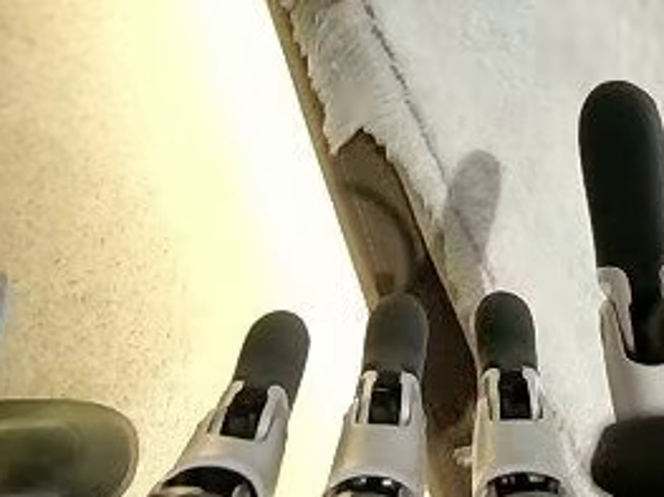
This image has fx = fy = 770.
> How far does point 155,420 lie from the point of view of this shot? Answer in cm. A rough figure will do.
51 cm
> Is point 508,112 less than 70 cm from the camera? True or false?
true
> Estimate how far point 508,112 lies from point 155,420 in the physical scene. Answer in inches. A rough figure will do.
13 in
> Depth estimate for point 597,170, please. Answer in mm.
109 mm
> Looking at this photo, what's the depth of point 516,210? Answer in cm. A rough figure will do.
28 cm
